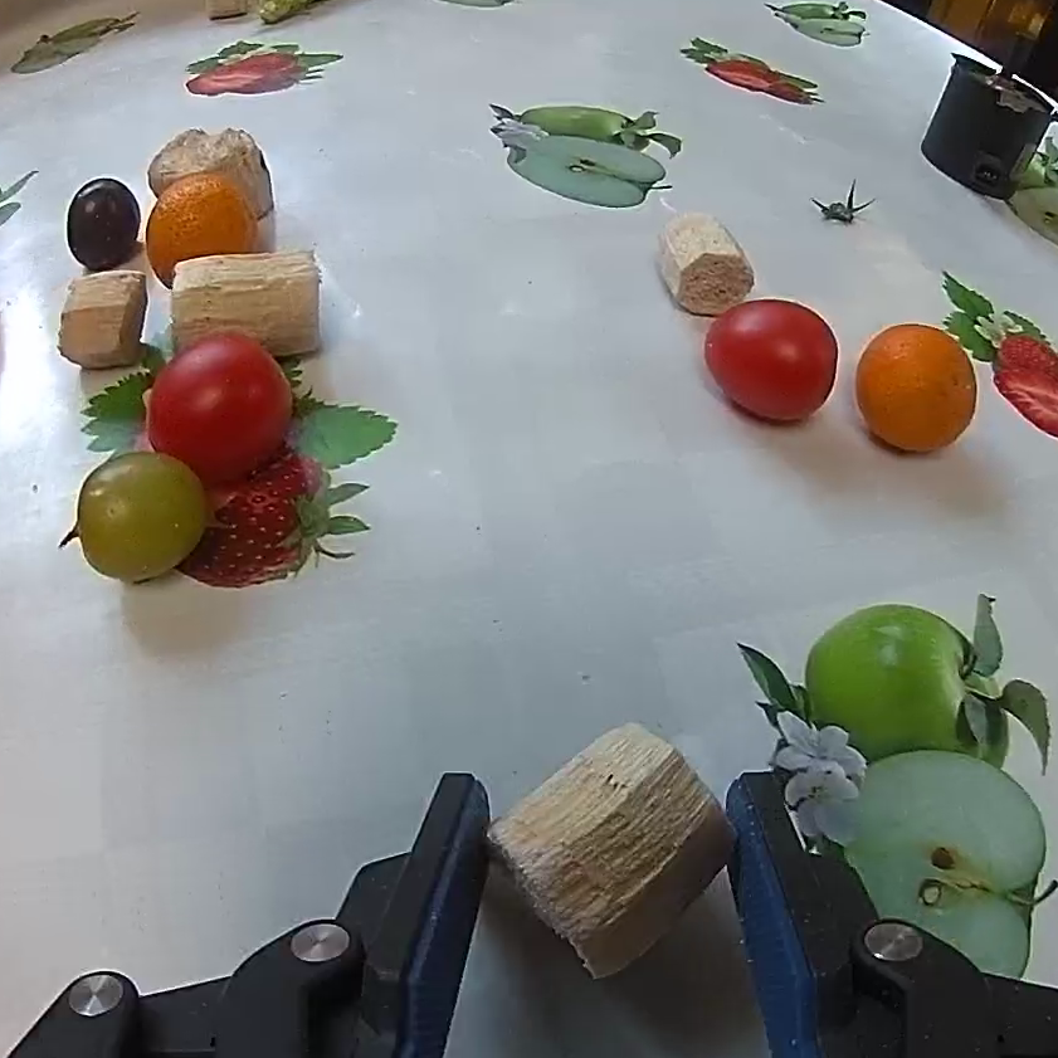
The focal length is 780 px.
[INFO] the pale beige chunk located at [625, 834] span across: 3 cm
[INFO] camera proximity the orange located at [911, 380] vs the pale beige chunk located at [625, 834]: the pale beige chunk
